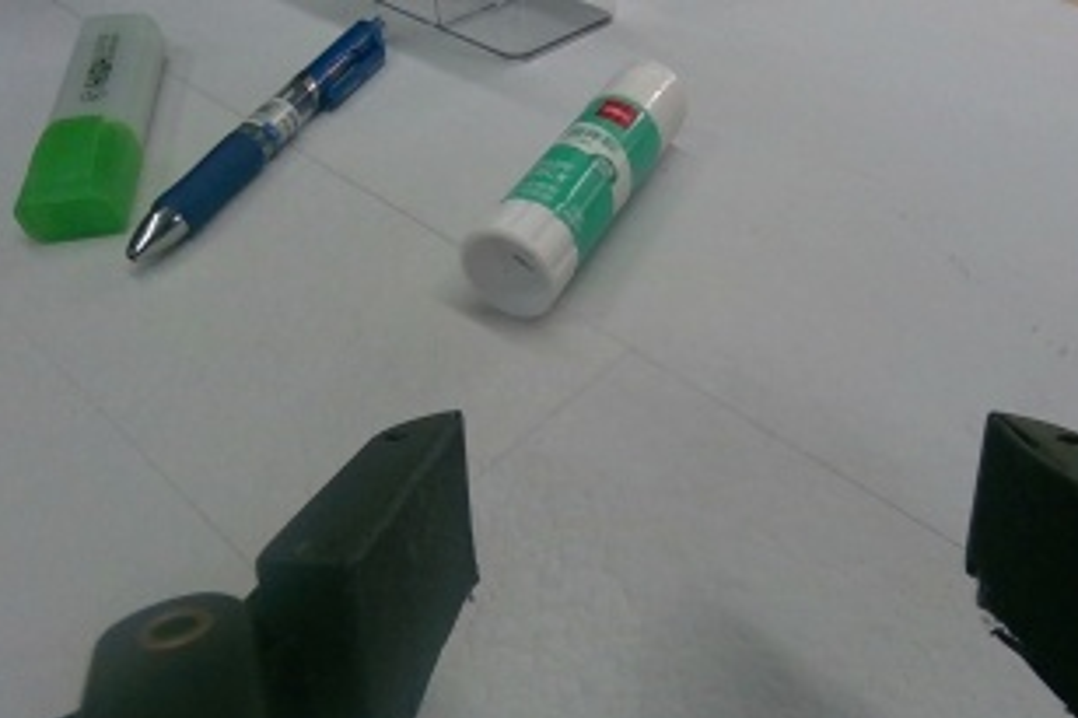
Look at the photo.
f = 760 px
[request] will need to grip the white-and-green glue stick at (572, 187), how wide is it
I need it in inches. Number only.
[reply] 1.0
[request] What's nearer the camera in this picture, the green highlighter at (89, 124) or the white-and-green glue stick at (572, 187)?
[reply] white-and-green glue stick
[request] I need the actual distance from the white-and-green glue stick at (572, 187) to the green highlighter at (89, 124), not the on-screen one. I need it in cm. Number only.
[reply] 14.8
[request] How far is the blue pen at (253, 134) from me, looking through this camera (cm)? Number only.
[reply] 22.6
